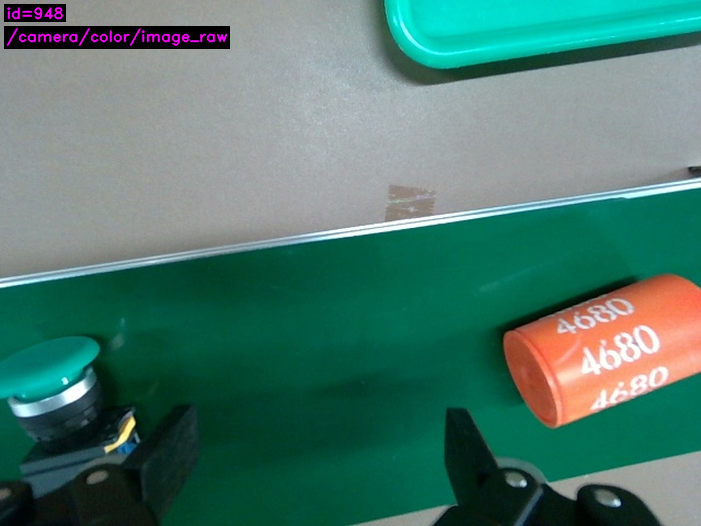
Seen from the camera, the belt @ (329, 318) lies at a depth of 196 mm.
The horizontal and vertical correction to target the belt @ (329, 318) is 0 mm right and 31 mm up.
